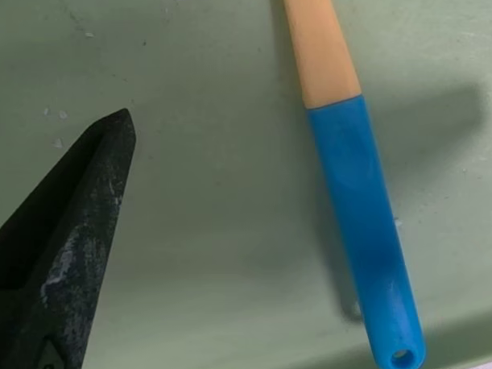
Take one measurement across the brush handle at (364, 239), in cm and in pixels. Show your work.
Real size ≈ 1.3 cm
Endpoints: (344, 245), (396, 231)
Size in the image = √((396 − 344)² + (245 − 231)²) = 54 px
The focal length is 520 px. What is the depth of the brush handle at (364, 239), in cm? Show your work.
Depth = focal length × real size ÷ size in the image = 520 × 1.3 ÷ 54 = 12.5 cm
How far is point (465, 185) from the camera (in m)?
0.146
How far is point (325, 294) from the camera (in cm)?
15.2
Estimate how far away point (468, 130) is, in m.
0.141
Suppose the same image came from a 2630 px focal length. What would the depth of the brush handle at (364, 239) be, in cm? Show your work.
Depth = focal length × real size ÷ size in the image = 2630 × 1.3 ÷ 54 = 63.3 cm
